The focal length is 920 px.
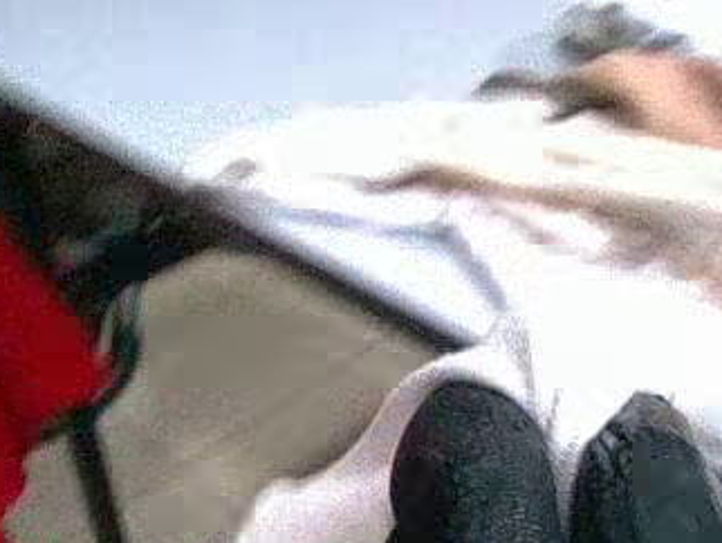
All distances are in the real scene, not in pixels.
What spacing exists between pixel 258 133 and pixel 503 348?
30.6cm

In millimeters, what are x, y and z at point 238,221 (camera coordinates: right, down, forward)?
(-46, -18, 361)

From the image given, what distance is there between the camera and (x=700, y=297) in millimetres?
291

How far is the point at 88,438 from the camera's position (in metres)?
0.91

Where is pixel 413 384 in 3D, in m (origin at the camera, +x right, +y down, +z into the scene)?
(0.006, 0.013, 0.101)

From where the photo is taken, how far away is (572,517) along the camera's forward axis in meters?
0.07

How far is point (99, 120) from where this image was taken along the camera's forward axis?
446mm

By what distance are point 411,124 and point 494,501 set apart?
1.090 ft

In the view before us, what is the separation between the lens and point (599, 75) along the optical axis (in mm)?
368

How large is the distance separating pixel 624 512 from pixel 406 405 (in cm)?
3.8

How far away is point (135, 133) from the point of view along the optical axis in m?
0.43

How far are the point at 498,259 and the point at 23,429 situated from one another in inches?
14.29

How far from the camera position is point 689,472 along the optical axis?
0.234 ft

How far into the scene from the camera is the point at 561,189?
336 mm

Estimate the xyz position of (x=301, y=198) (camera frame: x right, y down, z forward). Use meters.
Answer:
(-0.022, -0.027, 0.361)

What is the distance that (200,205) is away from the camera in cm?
37.2

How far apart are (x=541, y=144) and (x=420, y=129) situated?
0.05 meters
